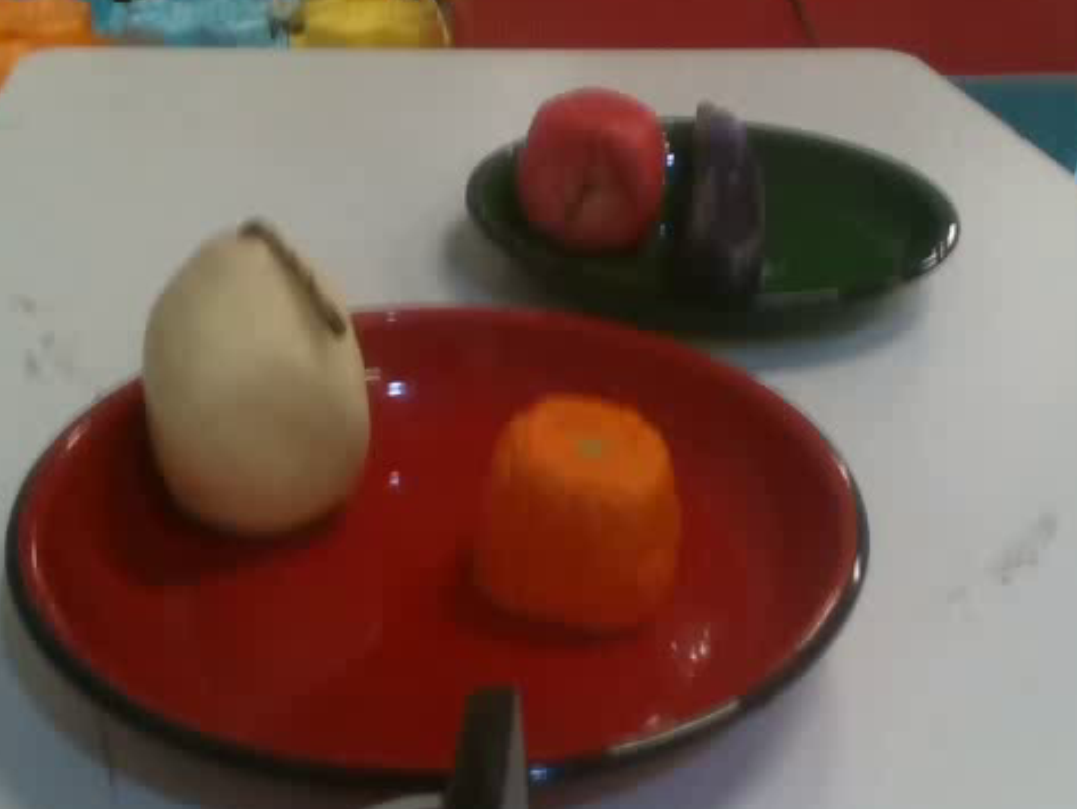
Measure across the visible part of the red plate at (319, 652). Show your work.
True span ≈ 23.6 cm
Edges: (7, 545), (864, 545)
Apparent span = 864 - 7 = 857 px
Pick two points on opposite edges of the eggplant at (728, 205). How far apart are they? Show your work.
True span ≈ 3.3 cm
Edges: (685, 202), (762, 209)
Apparent span = sqrt((762 - 685)^2 + (209 - 202)^2) = 77 px
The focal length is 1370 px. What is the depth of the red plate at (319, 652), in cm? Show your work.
Distance = focal length * true span / apparent span = 1370 * 23.6 / 857 = 37.7 cm
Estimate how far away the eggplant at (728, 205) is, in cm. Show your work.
Distance = focal length * true span / apparent span = 1370 * 3.3 / 77 = 58.7 cm
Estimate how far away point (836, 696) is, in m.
0.389
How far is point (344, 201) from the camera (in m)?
0.692
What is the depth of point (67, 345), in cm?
54.6
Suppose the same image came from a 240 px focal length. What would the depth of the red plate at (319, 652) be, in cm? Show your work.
Distance = focal length * true span / apparent span = 240 * 23.6 / 857 = 6.6 cm
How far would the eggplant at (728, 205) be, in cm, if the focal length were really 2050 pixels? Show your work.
Distance = focal length * true span / apparent span = 2050 * 3.3 / 77 = 87.9 cm
